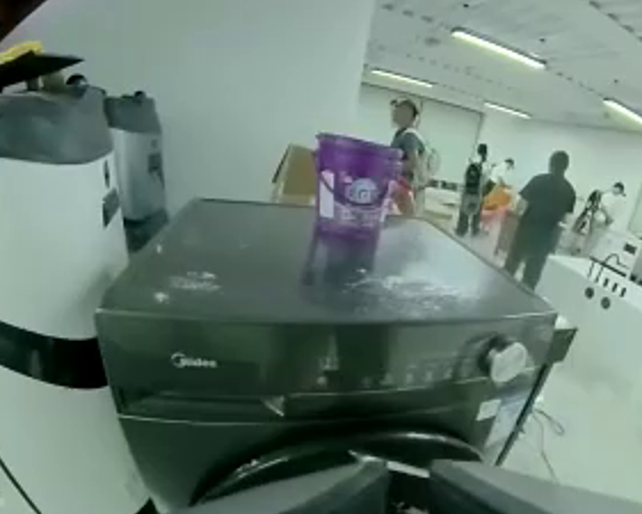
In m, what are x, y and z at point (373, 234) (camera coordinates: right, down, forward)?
(0.106, -0.048, 0.701)

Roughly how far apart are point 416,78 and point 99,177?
5.31m

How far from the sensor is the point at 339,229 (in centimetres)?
68.7

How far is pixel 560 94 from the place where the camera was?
13.357ft

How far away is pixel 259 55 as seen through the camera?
5.247ft

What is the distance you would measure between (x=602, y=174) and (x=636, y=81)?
201.7 cm

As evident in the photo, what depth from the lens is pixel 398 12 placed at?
11.923ft

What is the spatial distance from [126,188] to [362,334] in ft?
3.84

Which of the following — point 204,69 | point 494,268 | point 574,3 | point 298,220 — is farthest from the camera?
point 574,3

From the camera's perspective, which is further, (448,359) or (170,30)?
(170,30)

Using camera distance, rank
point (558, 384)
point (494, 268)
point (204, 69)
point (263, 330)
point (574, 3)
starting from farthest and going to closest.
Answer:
point (574, 3), point (558, 384), point (204, 69), point (494, 268), point (263, 330)

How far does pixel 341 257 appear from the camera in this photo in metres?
0.57

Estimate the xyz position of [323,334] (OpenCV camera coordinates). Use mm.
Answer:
(1, 85, 375)

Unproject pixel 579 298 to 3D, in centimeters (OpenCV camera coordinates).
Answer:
(218.1, 32.4, 238.1)

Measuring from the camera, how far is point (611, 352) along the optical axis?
78.68 inches

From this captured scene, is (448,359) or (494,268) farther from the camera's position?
(494,268)

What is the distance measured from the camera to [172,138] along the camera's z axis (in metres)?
1.55

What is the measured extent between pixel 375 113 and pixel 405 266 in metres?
5.16

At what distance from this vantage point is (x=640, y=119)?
3.38 metres

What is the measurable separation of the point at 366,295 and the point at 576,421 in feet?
6.36

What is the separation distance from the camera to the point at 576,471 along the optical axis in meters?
1.15

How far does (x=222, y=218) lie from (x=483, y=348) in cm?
55.8
